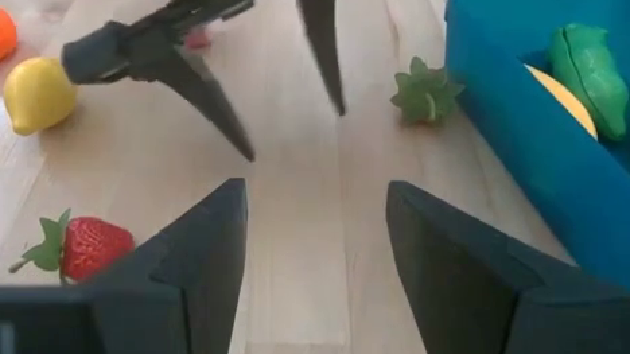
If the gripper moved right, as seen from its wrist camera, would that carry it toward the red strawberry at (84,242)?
no
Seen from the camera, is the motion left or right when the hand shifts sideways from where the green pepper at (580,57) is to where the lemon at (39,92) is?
left
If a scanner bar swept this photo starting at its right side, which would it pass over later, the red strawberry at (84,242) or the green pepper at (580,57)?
the red strawberry
